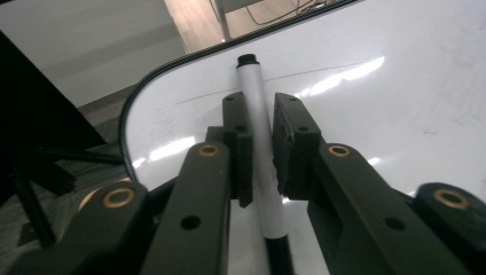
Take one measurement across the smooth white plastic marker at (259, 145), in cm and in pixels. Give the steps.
True span ≈ 7.5 cm
Edge pixels: (245, 56), (274, 239)
Span in pixels = √((274 - 245)² + (239 - 56)²) = 185 px
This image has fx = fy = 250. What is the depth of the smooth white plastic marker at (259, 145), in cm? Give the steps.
Distance = focal length × true span / span in pixels = 250 × 7.5 / 185 = 10.1 cm
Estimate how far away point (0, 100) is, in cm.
86.1
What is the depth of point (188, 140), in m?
0.108
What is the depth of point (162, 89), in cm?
10.7
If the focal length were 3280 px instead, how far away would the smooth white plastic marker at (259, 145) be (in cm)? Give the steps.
Distance = focal length × true span / span in pixels = 3280 × 7.5 / 185 = 133.0 cm
